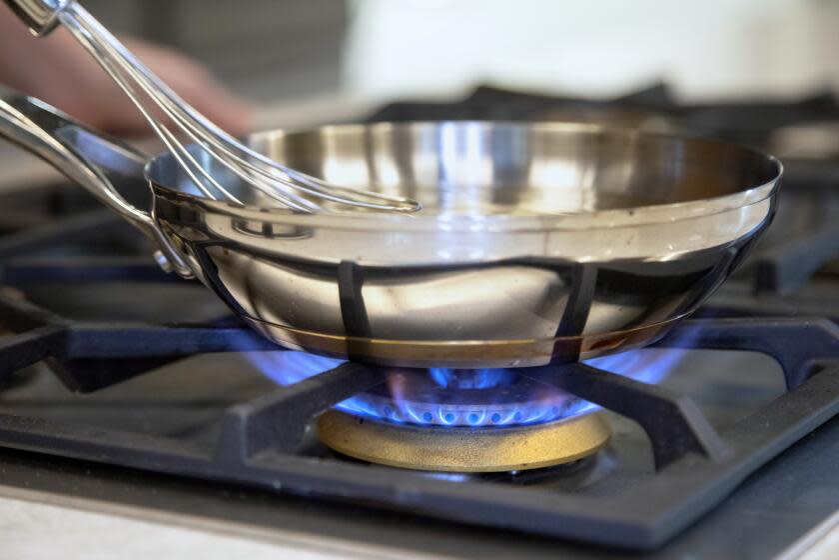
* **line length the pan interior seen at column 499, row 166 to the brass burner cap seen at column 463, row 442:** 18.0cm
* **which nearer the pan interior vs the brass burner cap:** the brass burner cap
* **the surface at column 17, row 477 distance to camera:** 48.1cm
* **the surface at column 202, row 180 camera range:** 57.6cm
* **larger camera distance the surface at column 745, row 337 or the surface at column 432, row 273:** the surface at column 745, row 337
